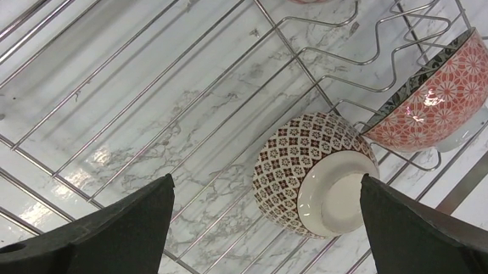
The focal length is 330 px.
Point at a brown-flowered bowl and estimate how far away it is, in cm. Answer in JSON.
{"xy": [314, 162], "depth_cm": 25.0}
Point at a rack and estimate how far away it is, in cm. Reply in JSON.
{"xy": [25, 47], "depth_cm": 22.5}
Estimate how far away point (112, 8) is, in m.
0.238
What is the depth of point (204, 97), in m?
0.281
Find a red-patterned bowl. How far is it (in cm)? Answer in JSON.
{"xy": [442, 111], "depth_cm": 22.1}
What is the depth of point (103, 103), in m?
0.252
